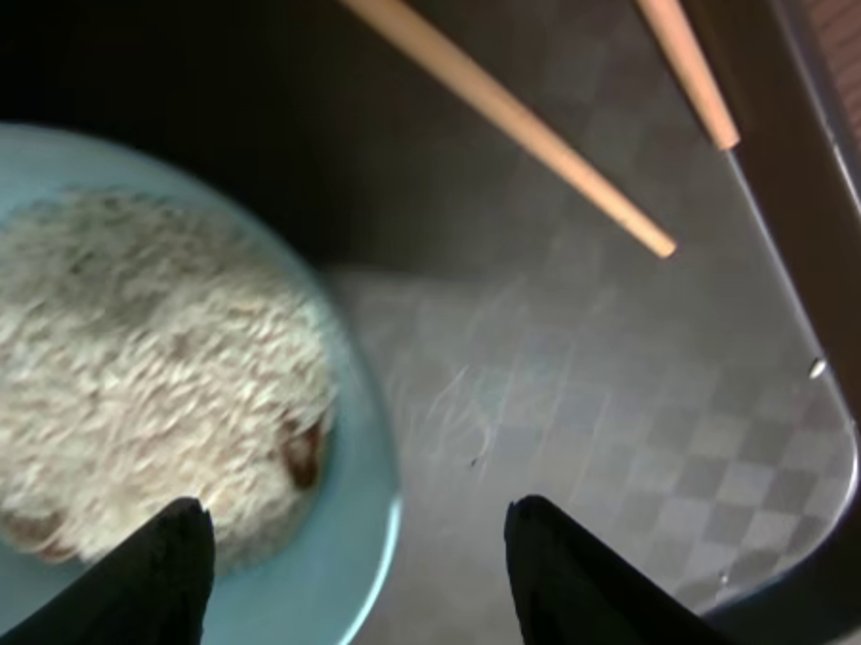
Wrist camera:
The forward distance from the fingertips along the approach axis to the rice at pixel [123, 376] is 0.043 metres.
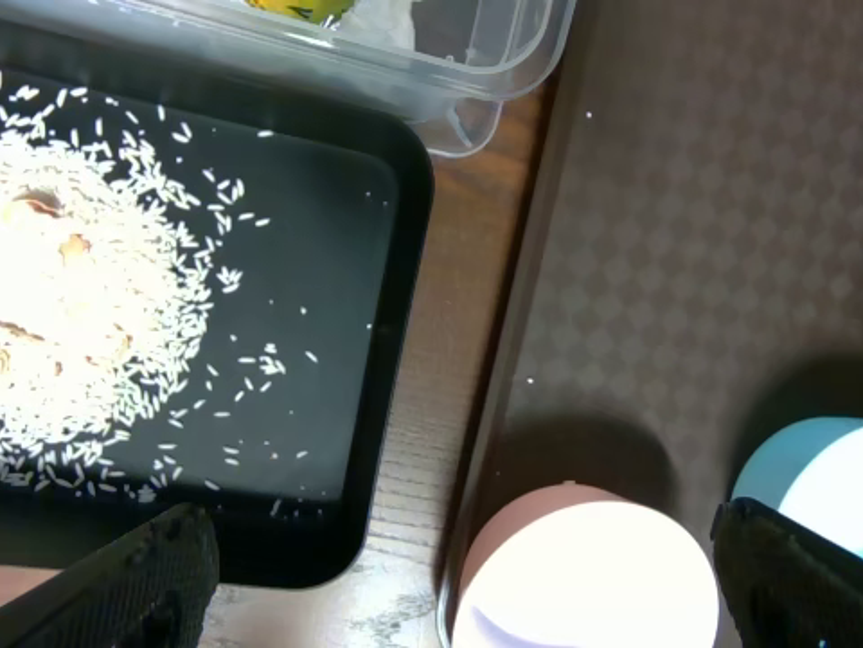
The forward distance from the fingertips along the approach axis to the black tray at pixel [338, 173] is 0.181 metres.
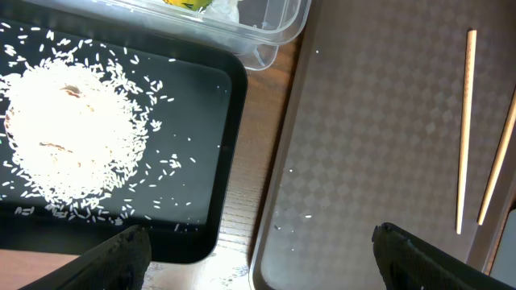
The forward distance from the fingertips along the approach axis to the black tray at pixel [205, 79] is 0.180 metres.
